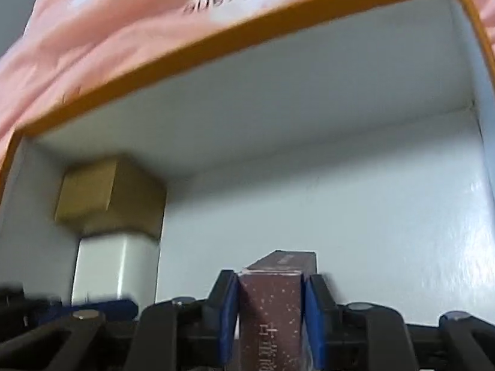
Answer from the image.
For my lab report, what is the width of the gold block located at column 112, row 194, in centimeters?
roughly 5 centimeters

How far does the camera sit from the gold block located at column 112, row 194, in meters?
Maybe 0.29 meters.

